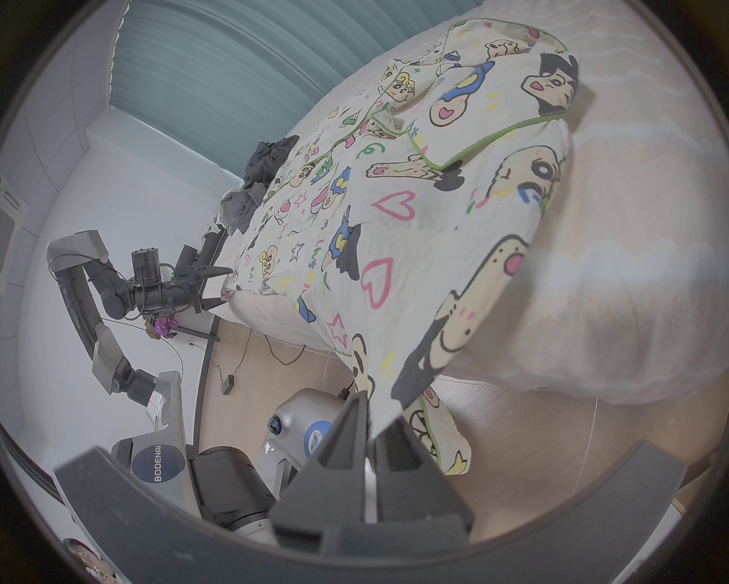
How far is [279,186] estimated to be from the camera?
1.224ft

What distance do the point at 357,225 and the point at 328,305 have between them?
65 mm

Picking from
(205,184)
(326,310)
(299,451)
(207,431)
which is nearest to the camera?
(326,310)

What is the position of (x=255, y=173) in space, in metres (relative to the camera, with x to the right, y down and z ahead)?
(-0.349, -0.379, 0.524)

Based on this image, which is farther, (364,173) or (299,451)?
(299,451)

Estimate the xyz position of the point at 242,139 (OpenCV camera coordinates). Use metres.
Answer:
(-1.303, -1.623, 1.561)

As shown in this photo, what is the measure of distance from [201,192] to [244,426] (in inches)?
99.46

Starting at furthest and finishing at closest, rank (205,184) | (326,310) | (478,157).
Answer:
1. (205,184)
2. (326,310)
3. (478,157)

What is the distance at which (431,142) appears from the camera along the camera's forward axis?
10.3 centimetres

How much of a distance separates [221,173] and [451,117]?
2945 millimetres

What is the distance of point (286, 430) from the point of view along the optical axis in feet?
1.182

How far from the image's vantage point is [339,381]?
0.666 metres

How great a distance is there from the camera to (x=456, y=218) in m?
0.106

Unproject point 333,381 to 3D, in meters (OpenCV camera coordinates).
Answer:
(-0.110, 0.327, 0.680)

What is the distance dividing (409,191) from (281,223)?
0.661ft

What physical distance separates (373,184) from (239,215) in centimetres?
53.1

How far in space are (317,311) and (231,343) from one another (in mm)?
1964

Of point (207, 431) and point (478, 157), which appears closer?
point (478, 157)

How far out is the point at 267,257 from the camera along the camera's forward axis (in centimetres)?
25.2

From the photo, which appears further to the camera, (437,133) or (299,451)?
(299,451)

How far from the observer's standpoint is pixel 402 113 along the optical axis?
0.580 ft

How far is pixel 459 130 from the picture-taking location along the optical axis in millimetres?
88

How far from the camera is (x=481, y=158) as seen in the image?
0.087 meters
